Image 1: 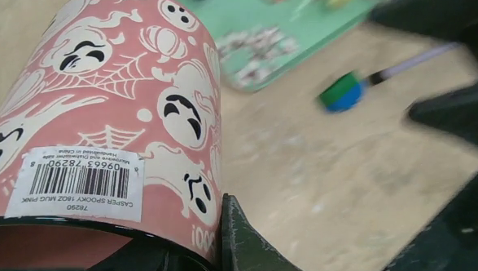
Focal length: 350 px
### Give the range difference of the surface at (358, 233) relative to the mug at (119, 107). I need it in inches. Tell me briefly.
Around 17.1 inches deeper.

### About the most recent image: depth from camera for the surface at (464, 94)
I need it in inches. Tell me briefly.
Depth: 6.5 inches.

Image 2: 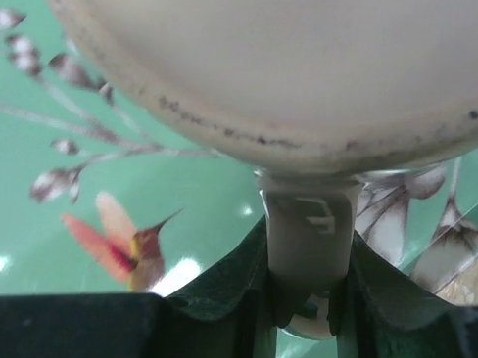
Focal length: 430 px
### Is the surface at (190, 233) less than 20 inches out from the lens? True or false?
true

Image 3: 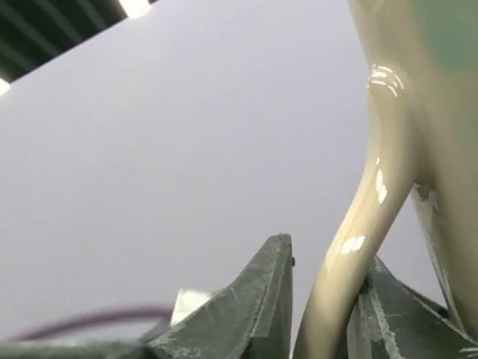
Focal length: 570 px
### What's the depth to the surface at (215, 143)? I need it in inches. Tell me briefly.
It's roughly 28.3 inches from the lens.

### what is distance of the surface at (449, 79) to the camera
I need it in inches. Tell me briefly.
Maybe 3.6 inches.

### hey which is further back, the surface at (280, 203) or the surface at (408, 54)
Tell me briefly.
That would be the surface at (280, 203).

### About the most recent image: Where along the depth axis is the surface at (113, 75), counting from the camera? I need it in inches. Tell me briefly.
I'd estimate 29.1 inches.

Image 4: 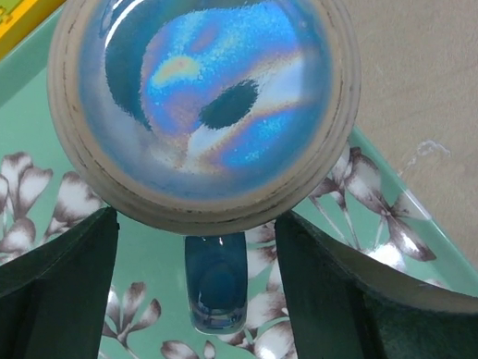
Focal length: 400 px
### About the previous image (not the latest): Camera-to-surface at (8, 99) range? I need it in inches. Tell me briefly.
The camera is 29.3 inches from the surface at (8, 99).

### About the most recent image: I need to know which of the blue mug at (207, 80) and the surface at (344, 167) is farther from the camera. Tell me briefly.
The surface at (344, 167) lies farther out.

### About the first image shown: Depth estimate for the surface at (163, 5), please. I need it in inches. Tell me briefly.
Depth: 5.3 inches.

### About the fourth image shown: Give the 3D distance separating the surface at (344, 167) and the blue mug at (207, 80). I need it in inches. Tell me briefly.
About 5.6 inches.

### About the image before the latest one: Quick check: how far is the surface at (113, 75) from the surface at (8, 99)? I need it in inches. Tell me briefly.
My estimate is 5.1 inches.

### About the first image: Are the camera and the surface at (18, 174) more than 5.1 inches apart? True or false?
false

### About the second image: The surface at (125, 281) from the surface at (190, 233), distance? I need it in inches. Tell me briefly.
The distance is about 1.4 inches.

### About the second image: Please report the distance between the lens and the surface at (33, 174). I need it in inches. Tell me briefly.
About 8.0 inches.

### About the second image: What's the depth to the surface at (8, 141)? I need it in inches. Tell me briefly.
The camera is 8.1 inches from the surface at (8, 141).

